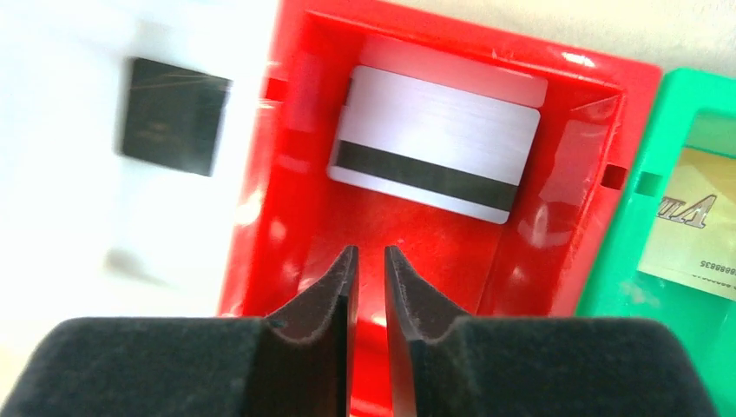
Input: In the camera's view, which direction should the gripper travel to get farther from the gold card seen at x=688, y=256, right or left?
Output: Left
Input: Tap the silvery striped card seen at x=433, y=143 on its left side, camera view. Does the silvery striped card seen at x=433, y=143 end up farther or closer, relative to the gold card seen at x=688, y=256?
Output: Closer
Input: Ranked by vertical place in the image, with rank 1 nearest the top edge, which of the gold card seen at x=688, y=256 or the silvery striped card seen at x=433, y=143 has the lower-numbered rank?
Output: The silvery striped card
